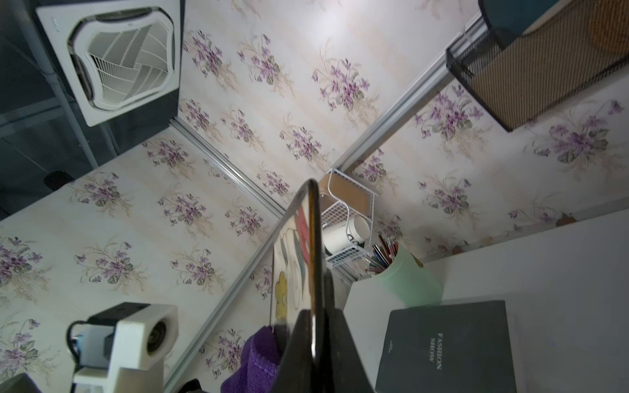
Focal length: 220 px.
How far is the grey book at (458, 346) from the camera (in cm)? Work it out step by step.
Real size ≈ 26.0 cm
Edges: (383, 346), (510, 346)
Apparent size = 510 − 383 = 127 px
Distance = focal length × real size ÷ apparent size = 220 × 26.0 ÷ 127 = 45.0 cm
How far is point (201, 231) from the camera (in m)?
0.766
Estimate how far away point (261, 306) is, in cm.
77.1
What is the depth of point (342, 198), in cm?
57.1
